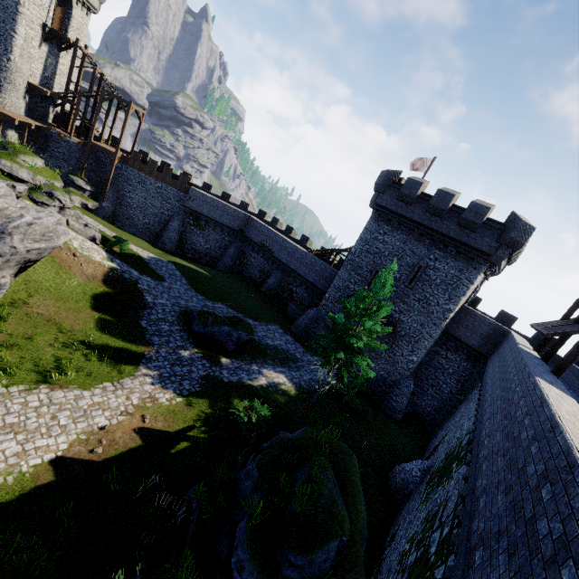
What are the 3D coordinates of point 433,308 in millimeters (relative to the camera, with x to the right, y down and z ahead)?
(11207, 1440, 22484)

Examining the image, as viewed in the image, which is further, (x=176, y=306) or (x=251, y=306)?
(x=251, y=306)

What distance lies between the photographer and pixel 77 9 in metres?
33.2

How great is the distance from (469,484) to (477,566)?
2805 mm

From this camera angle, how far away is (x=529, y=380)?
842 cm

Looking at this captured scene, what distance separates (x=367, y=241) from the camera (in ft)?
84.5

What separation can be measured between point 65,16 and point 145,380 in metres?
43.6

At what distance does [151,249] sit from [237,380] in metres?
22.7

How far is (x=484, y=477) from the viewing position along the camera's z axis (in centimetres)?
642

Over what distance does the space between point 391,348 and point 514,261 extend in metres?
15.4

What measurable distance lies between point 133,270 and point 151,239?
757 inches

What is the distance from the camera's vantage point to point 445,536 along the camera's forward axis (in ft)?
25.4

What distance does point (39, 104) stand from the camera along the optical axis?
33312mm

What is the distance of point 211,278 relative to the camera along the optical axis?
31188 millimetres

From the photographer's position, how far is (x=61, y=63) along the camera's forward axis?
34.3 metres

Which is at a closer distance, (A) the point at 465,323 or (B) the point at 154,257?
(A) the point at 465,323

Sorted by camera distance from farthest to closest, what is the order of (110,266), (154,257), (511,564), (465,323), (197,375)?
1. (154,257)
2. (465,323)
3. (110,266)
4. (197,375)
5. (511,564)

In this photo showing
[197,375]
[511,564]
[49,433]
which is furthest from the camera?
[197,375]

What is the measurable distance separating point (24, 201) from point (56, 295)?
702 centimetres

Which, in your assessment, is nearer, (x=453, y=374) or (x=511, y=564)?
(x=511, y=564)

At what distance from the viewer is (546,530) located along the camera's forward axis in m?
3.49

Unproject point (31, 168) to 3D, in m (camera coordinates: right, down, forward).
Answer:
(-17.97, -8.40, 20.14)

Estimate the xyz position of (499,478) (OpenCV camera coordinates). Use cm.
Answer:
(413, 370, 568)
